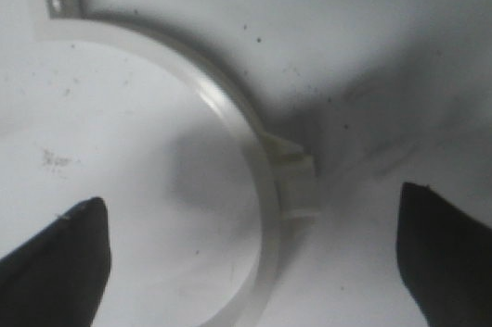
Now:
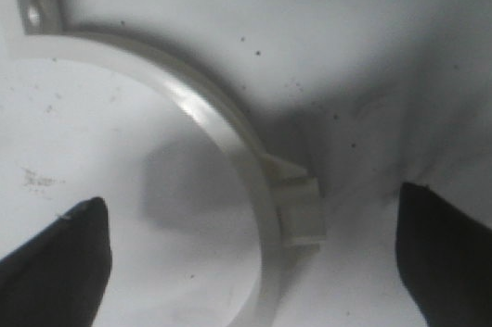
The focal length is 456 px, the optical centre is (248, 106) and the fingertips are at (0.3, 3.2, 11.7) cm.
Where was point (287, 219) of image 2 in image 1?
[285, 192]
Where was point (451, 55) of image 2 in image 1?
[438, 45]
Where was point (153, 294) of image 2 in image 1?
[161, 270]
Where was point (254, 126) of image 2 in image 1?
[255, 108]
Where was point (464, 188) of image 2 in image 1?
[450, 168]
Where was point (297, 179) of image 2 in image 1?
[294, 155]
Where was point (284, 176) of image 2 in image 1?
[282, 152]
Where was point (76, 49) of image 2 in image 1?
[96, 33]
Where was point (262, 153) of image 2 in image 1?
[262, 132]
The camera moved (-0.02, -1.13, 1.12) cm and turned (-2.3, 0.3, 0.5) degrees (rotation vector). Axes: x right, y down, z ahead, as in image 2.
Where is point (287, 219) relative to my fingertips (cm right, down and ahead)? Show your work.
Match in image 1: (285, 192)
Lens distortion: small
Without the rotation = (285, 192) rotated by (2.3, -0.3, -0.5) degrees = (283, 173)
Parallax in y = 173 − 219 = -46 px
Pixels from centre = 173 − 106 = 67 px
Depth = (focal length × move down − pixels from centre × move ahead) / parallax = (456 × (-1.13) − 67 × 1.12) / (-46) = (-515.28 − 75.04) / (-46) = -590.32 / (-46) = 12.8 cm
Right of the camera = (x − centre x) × depth / focal length = (287 − 248) × 12.8 / 456 = 1.1 cm
Down from the camera = (y − centre y) × depth / focal length = (219 − 106) × 12.8 / 456 = 3.2 cm
Offset = (right, down, depth) − fingertips = (1.1, 3.2, 12.8) − (0.3, 3.2, 11.7) = (0.8, 0.0, 1.1) cm
Between the fingers? maybe
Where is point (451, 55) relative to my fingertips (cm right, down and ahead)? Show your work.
Match in image 1: (438, 45)
Lens distortion: small
Without the rotation = (438, 45) rotated by (2.3, -0.3, -0.5) degrees = (436, 25)
Parallax in y = 25 − 55 = -30 px
Pixels from centre = 25 − 106 = -81 px
Depth = (focal length × move down − pixels from centre × move ahead) / parallax = (456 × (-1.13) − (-81) × 1.12) / (-30) = (-515.28 − (-90.72)) / (-30) = -424.56 / (-30) = 14.2 cm
Right of the camera = (x − centre x) × depth / focal length = (451 − 248) × 14.2 / 456 = 6.3 cm
Down from the camera = (y − centre y) × depth / focal length = (55 − 106) × 14.2 / 456 = -1.6 cm
Offset = (right, down, depth) − fingertips = (6.3, -1.6, 14.2) − (0.3, 3.2, 11.7) = (6.0, -4.8, 2.5) cm
Between the fingers? no
